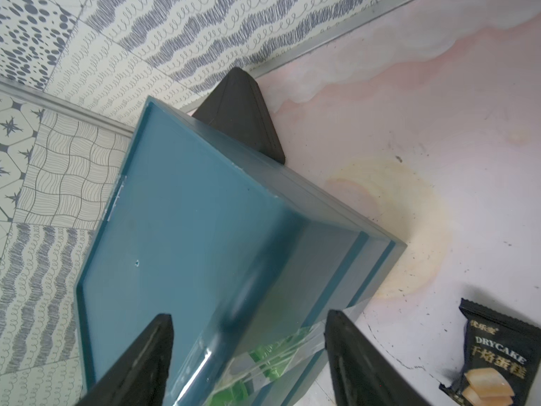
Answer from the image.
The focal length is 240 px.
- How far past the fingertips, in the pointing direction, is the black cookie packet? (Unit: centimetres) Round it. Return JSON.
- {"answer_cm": 5}
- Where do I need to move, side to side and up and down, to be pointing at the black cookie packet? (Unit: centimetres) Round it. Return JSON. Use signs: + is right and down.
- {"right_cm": 20, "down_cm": 9}
